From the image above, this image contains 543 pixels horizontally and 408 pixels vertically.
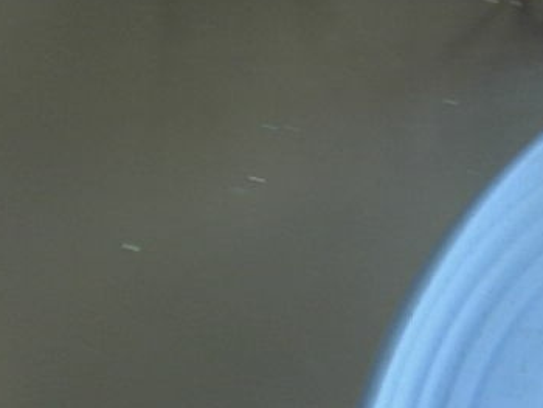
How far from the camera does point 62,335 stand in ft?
0.92

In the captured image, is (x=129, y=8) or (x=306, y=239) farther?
(x=306, y=239)

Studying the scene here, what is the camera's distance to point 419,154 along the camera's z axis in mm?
303

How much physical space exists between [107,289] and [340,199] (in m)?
0.10

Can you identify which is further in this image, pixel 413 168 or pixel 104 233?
pixel 413 168

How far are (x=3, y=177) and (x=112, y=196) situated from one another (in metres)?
0.04

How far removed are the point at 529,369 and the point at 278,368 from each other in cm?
12.0

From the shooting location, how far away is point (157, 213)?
0.929 ft

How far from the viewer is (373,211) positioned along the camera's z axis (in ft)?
0.98

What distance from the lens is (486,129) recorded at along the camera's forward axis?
310 mm

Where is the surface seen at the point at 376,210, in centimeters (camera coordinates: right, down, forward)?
(4.4, 0.3, 30.0)

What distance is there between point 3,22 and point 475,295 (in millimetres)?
193

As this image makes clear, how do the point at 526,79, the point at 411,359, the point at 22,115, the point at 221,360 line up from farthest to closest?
the point at 526,79, the point at 221,360, the point at 22,115, the point at 411,359

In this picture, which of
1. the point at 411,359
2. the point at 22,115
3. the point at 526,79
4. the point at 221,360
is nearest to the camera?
the point at 411,359

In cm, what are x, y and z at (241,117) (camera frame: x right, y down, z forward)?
(-1.2, -3.5, 28.6)

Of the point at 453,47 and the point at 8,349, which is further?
the point at 453,47

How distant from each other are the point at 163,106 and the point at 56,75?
4.1 cm

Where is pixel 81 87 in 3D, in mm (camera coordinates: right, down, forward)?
(-72, -44, 272)

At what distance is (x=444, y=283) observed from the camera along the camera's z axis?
17.7 centimetres

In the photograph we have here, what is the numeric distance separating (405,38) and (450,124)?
42 millimetres

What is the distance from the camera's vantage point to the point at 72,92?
0.27m

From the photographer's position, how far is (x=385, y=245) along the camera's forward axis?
0.992 feet

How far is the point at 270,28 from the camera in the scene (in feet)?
0.94
